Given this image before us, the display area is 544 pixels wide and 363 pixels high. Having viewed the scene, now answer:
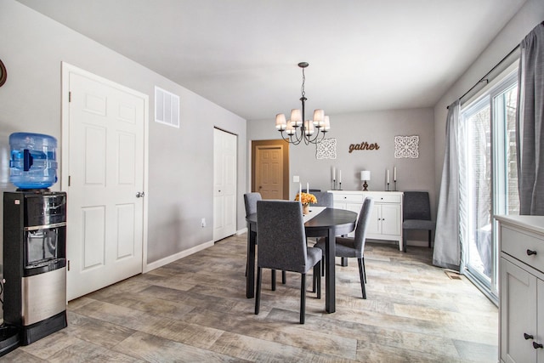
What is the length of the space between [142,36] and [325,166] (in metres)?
3.77

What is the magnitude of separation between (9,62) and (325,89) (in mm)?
3304

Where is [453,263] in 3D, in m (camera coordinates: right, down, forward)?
(2.24, 1.01, 3.31)

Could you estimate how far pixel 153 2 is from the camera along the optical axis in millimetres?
1984

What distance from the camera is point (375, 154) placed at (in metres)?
4.99

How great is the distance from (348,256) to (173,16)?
8.33 ft

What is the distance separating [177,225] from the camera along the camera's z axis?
3.71 metres

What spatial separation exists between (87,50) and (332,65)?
96.9 inches

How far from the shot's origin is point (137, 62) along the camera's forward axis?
3027mm

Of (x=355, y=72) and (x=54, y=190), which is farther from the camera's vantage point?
(x=355, y=72)

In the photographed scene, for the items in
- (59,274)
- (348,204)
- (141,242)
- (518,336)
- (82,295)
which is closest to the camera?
(518,336)

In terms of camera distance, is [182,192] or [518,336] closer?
[518,336]

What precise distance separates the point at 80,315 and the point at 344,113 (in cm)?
484

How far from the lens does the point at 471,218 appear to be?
3.23m

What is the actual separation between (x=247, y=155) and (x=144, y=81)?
288cm

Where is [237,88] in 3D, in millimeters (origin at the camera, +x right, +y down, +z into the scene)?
(-493, -1326, 3842)

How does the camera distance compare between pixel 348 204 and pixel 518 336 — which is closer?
pixel 518 336

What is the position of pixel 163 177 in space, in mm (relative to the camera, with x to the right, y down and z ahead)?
(-1394, -55, 3453)

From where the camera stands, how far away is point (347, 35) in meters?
2.40

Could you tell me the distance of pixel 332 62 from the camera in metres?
2.95

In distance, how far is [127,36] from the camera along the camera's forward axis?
246 centimetres

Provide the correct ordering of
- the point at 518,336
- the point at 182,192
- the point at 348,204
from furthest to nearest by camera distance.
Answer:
the point at 348,204 → the point at 182,192 → the point at 518,336

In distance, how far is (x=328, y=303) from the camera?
2.25m
